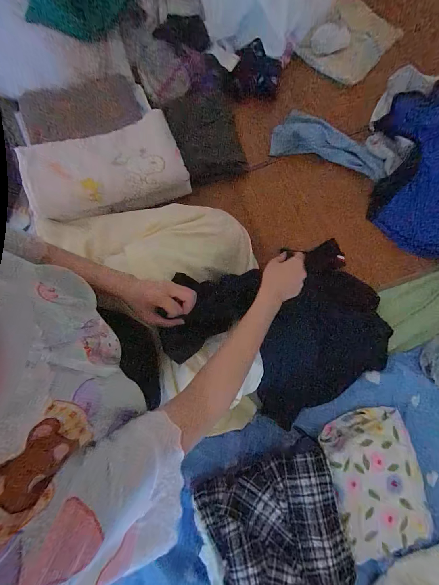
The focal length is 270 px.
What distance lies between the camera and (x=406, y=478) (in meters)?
0.546

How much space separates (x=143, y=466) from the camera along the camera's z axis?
0.267 meters

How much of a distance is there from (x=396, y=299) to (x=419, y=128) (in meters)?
0.465

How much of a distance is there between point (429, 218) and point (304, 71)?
603 mm

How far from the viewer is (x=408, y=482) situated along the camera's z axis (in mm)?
546

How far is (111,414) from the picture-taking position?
10.94 inches

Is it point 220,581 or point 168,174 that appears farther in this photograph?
point 168,174

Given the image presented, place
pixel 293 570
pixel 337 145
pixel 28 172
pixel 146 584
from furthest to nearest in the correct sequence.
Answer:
pixel 337 145
pixel 28 172
pixel 146 584
pixel 293 570

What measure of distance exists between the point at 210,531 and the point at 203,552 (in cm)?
6.7

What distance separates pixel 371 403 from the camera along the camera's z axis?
601mm

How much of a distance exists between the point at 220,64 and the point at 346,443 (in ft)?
3.297

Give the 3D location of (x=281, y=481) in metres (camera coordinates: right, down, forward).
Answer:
(0.109, 0.334, 0.480)

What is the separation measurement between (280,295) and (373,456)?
38.5cm

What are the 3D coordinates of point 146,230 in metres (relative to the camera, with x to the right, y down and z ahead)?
(-0.152, -0.129, 0.563)

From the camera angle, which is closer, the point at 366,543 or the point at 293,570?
the point at 293,570

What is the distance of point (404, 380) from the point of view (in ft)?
2.024

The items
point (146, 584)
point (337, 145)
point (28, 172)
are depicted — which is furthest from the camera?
point (337, 145)

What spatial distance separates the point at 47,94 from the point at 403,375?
1.151 metres

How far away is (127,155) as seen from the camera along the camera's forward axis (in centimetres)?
62.2

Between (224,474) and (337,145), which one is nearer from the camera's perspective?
(224,474)

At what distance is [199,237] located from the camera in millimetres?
534

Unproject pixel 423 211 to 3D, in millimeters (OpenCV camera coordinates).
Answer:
(540, -215, 717)

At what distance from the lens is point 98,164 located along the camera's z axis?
613 millimetres
